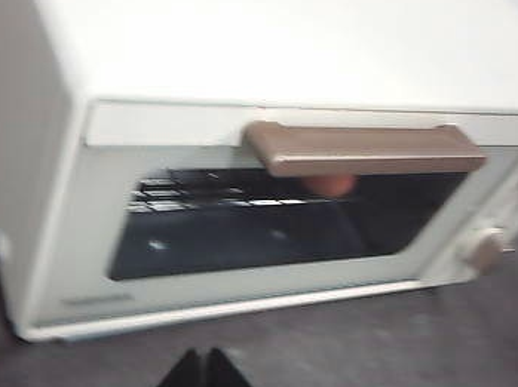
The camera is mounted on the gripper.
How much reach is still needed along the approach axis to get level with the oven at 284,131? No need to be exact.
8in
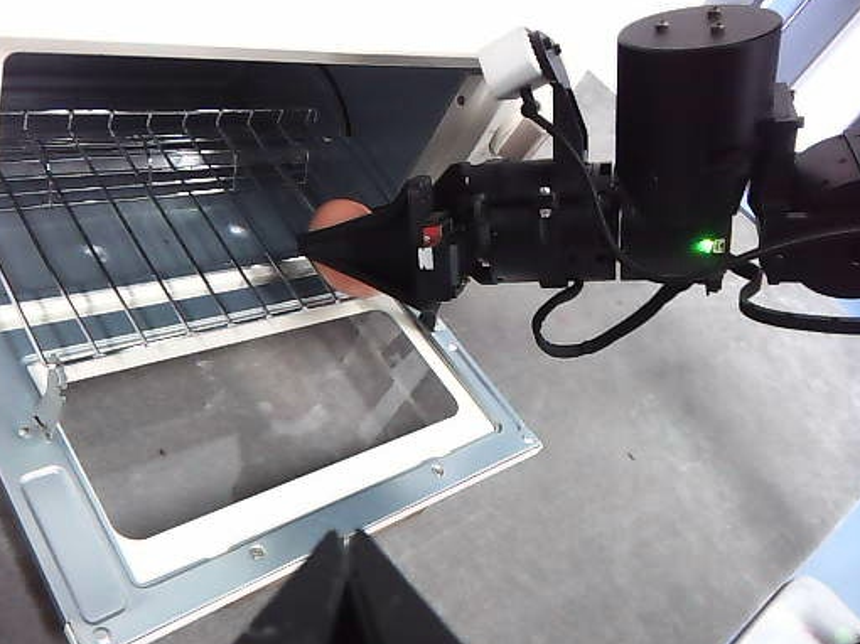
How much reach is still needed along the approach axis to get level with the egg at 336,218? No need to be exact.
13in
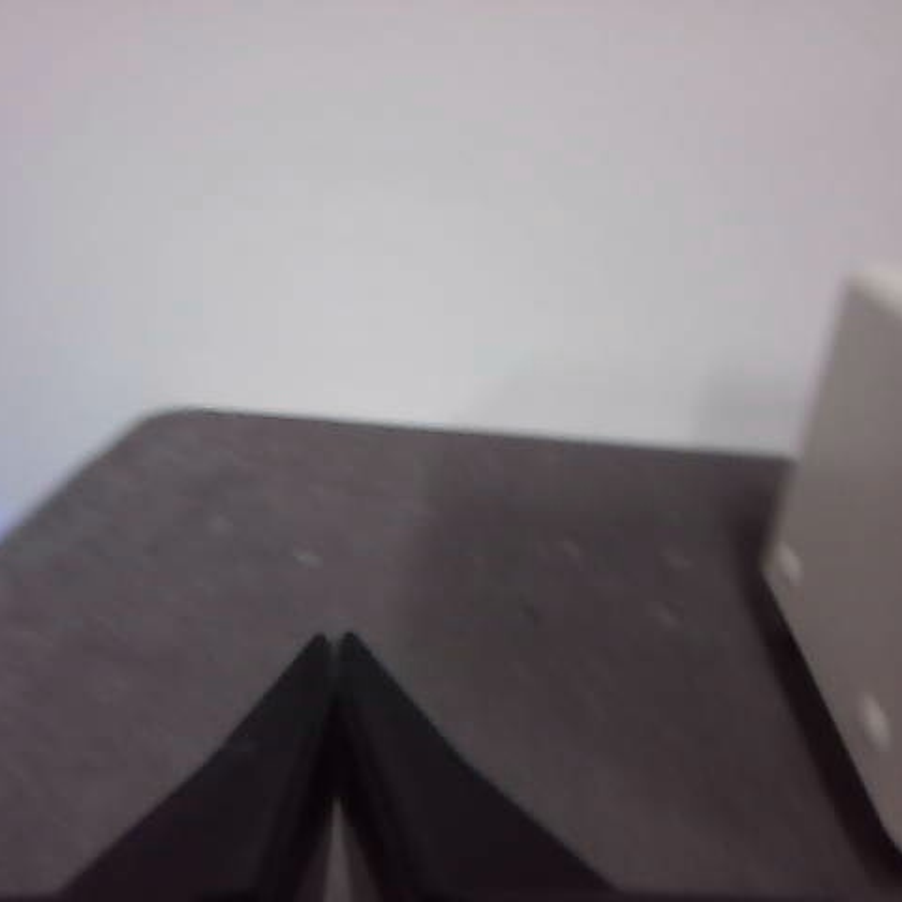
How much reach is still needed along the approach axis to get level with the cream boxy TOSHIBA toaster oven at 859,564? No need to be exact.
9in
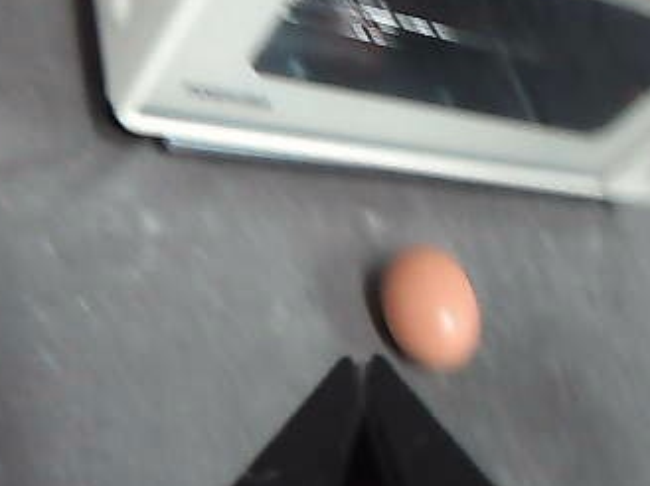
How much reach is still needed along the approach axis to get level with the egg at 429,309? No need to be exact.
10in
